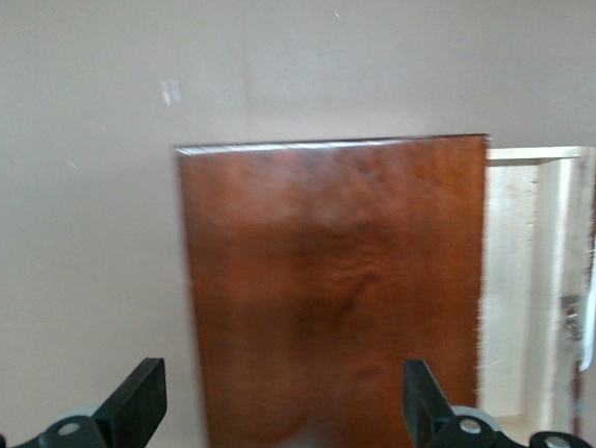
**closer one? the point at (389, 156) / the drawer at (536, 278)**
point at (389, 156)

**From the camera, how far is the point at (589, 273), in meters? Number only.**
0.378

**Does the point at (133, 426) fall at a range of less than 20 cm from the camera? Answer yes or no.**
yes

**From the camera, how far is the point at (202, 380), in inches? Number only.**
14.3

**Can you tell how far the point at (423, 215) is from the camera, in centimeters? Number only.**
33.5

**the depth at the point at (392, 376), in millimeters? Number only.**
362

